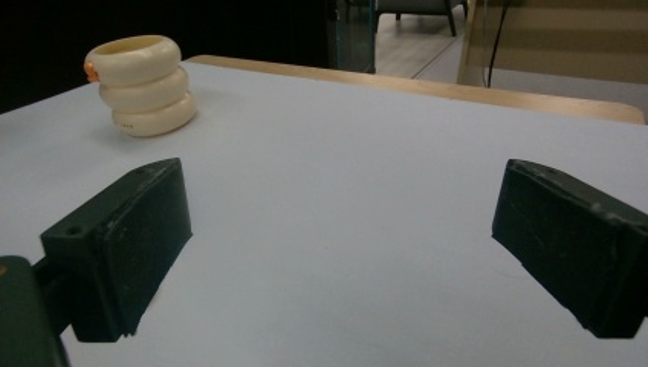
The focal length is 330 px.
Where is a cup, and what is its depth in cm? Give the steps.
Pixel: (136, 69)
Edges: (101, 98), (186, 73)
Size in the image = √((186 - 101)² + (98 - 73)²) = 89 px
Physical size ≈ 9.8 cm
Distance from the camera = focal length · physical size / size in the image = 330 · 9.8 / 89 = 36.3 cm
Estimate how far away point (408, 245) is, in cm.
23.3
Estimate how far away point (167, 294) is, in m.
0.222
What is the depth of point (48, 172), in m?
0.365
